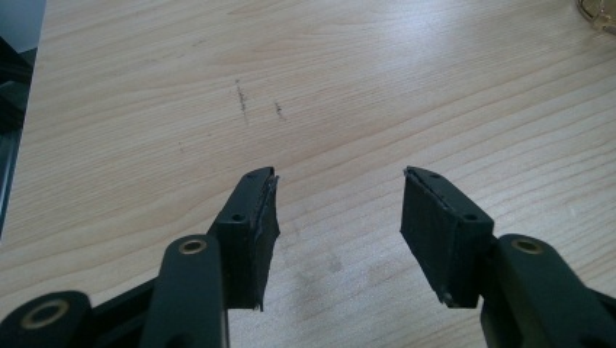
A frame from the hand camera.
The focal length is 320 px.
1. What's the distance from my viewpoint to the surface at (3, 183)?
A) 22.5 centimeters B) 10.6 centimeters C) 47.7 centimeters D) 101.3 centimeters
D
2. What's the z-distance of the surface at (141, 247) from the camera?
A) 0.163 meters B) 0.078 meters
A
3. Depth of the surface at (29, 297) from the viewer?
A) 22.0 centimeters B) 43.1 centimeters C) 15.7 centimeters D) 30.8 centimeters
C
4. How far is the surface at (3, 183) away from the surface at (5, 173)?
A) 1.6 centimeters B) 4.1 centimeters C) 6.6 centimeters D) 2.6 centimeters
B
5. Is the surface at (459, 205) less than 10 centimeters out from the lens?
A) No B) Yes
B
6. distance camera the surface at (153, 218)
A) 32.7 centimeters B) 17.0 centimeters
B
